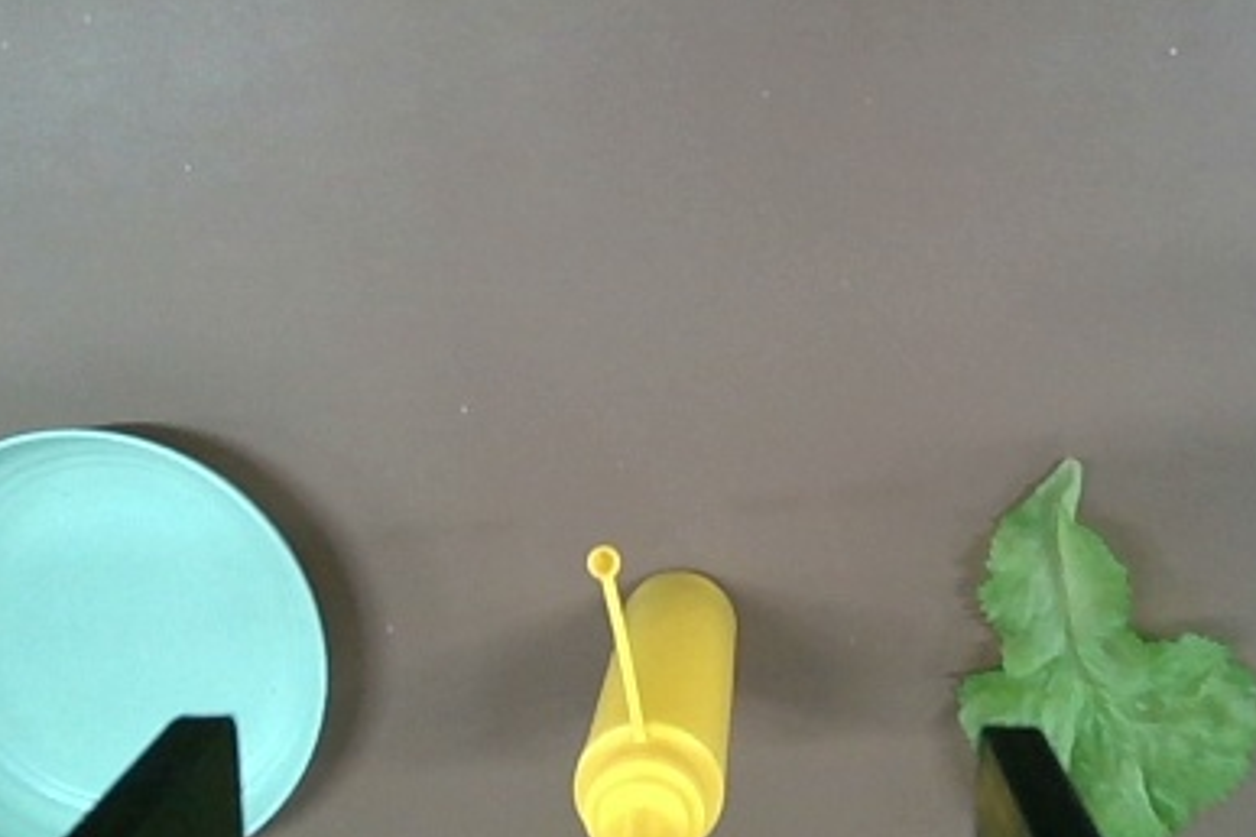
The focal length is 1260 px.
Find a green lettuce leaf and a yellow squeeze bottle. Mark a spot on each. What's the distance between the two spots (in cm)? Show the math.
Green lettuce leaf: at (1153, 721), depth ≈ 51.5 cm
Yellow squeeze bottle: at (647, 786), depth ≈ 38.2 cm
Gap across the image ≈ 20.4 cm
Depth gap = 51.5 - 38.2 = 13.3 cm
Total distance = sqrt(gap across the image^2 + depth gap^2) = sqrt(20.4^2 + 13.3^2) = 24.4 cm
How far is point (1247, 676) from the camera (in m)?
0.52
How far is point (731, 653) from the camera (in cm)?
49.1
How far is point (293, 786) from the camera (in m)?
0.52
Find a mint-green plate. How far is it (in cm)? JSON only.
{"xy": [79, 592], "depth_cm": 53.7}
